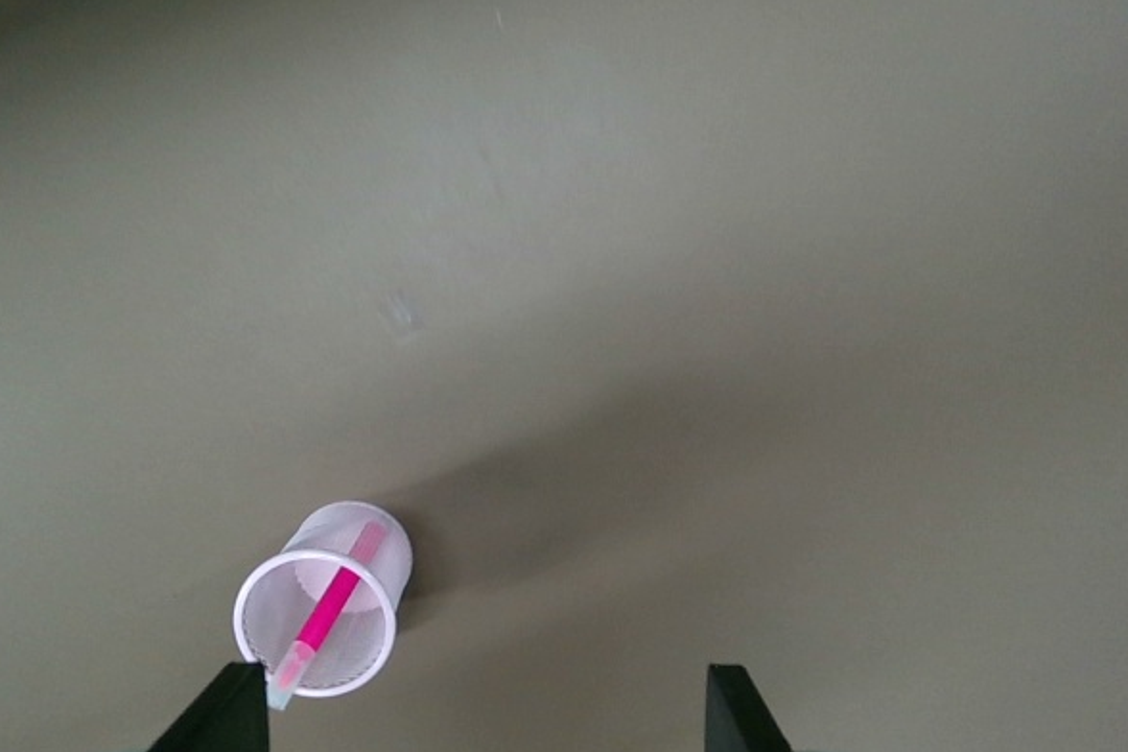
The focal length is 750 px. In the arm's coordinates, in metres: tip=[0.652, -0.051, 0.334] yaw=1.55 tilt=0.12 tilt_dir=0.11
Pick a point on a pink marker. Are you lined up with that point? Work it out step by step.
Pink marker: at (329, 611)
Where the gripper would land: (513, 390)
Gap right in the picture ≈ -0.113 m
Gap up in the picture ≈ -0.118 m
Picture right, in the arm's axes = (cos(yaw), sin(yaw)) = (cos(1.55), sin(1.55)) = (0.021, 1.000)
Picture up, in the arm's axes = (-sin(yaw), cos(yaw)) = (-1.000, 0.021)
Move = gap right × picture right + gap up × picture up = -0.113 × (0.021, 1.000) + (-0.118) × (-1.000, 0.021) = (0.116, -0.115) m
Goal = tip + move = (0.652, -0.051) + (0.116, -0.115) = (0.768, -0.166) m
Distance to move = √(0.116² + (-0.115)²) = 0.163 m
Lined up (within 0.02 m)? 0.163 ≥ 0.02, so no
